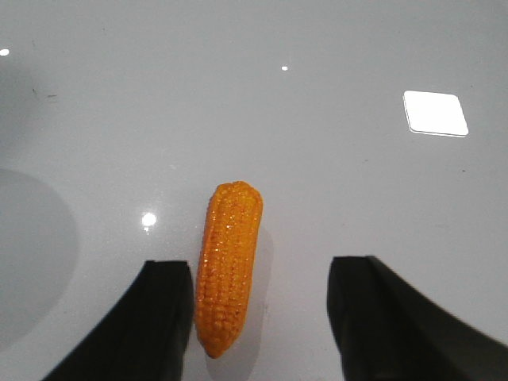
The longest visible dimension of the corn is 134 millimeters.
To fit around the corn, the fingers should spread 39 millimeters.
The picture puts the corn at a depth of 309 millimeters.
